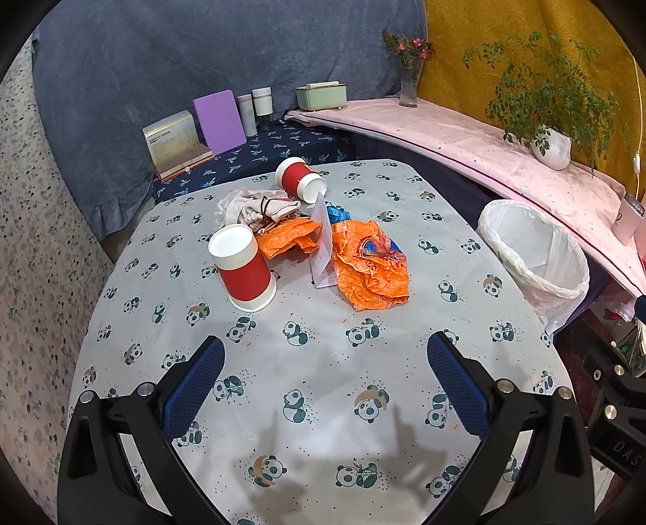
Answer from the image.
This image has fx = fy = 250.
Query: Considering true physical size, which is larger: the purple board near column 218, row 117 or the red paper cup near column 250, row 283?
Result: purple board
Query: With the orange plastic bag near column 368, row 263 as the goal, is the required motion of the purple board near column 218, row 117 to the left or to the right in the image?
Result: right
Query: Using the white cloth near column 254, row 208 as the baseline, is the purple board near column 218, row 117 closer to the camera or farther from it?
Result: farther
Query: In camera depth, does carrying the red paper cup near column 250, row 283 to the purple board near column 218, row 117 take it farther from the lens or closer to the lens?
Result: farther
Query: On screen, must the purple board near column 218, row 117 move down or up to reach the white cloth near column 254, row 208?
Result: down
